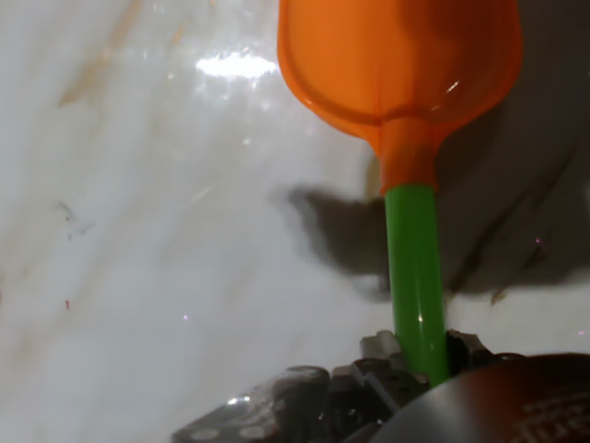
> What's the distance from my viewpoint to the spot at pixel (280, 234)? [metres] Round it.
0.29
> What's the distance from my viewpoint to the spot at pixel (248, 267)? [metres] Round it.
0.30
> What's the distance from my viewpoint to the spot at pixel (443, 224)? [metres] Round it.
0.29
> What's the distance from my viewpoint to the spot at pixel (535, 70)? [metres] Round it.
0.26
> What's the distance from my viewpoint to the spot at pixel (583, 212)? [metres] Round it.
0.28
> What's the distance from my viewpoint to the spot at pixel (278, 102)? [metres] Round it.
0.27
